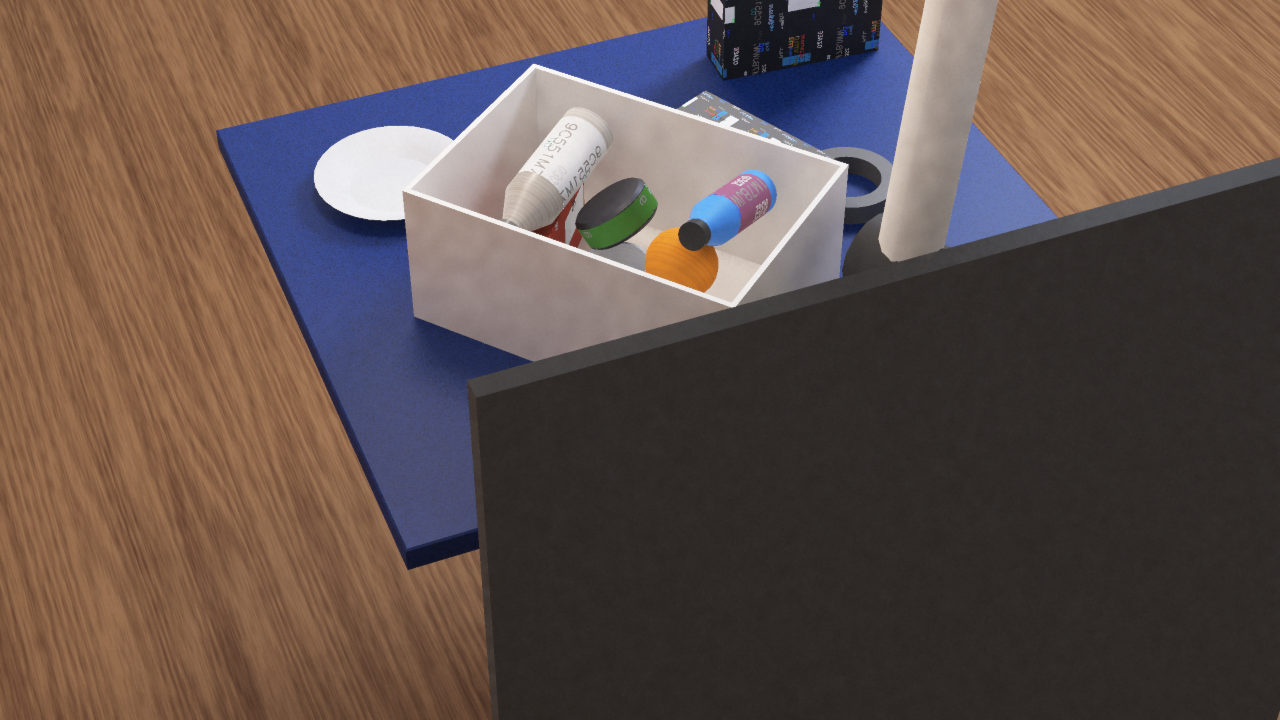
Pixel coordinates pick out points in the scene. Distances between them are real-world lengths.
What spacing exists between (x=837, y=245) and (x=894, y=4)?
2022mm

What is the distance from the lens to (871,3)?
2.609m

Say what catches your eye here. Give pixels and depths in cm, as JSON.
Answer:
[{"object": "bottle", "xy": [728, 210], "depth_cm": 213.2}, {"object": "plate", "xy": [376, 169], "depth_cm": 247.2}]

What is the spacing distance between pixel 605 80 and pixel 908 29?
1.629 meters

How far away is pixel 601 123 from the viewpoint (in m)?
2.257

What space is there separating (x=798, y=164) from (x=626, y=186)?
0.182 m

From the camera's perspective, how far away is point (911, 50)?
4.060 metres

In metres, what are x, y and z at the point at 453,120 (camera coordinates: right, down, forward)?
(-0.223, -0.287, 2.551)

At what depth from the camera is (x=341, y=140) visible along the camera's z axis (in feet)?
8.150

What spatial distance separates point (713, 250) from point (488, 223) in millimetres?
231

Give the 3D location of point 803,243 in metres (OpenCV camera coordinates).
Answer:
(0.166, -0.118, 2.157)

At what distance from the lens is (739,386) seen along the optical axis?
5.268ft

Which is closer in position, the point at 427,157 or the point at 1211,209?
the point at 1211,209

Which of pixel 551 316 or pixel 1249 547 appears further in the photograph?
pixel 551 316

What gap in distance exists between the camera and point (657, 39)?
267.9cm

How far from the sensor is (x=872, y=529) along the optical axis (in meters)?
1.783

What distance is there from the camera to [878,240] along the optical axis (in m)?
2.137
